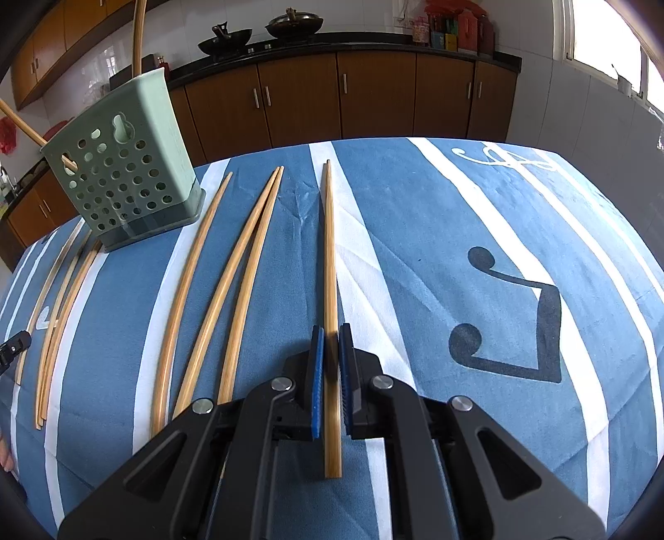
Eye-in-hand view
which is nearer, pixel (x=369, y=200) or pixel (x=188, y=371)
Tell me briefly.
Pixel (x=188, y=371).
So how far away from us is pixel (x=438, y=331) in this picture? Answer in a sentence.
The camera is 13.0 centimeters from pixel (x=438, y=331).
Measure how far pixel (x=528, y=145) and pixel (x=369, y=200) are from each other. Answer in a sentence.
It comes to 169.9 centimeters.
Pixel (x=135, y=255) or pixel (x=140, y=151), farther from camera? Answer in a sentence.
Pixel (x=135, y=255) is the farther one.
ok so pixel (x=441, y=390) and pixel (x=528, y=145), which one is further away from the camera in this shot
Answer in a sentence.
Pixel (x=528, y=145) is farther.
